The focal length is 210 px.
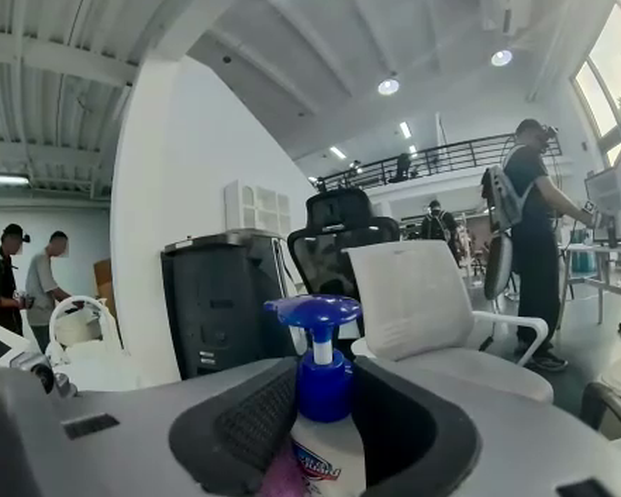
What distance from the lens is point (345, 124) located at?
225.42 inches

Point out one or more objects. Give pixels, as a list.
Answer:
- blue-pumped plastic soap dispenser (327,451)

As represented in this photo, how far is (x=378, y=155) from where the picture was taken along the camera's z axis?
6.206 meters

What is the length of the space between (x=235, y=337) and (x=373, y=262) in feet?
2.320

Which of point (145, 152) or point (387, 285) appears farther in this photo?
point (145, 152)

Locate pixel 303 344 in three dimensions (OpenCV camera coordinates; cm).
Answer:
(-5.0, 61.3, 129.2)

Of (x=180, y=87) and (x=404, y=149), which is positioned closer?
(x=180, y=87)

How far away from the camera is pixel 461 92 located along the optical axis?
4.175m

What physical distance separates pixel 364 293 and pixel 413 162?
5.997m

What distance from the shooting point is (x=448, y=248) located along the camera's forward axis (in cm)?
78.5

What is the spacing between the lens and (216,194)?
2.376m

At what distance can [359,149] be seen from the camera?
616.4 centimetres

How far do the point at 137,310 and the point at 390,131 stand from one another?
6.803 metres

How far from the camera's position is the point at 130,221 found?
92.7 centimetres

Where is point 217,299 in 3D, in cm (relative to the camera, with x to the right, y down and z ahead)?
(-43.9, 23.6, 95.0)

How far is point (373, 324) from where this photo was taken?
0.640m

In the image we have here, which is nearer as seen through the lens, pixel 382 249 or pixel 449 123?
pixel 382 249

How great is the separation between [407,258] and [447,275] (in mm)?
174
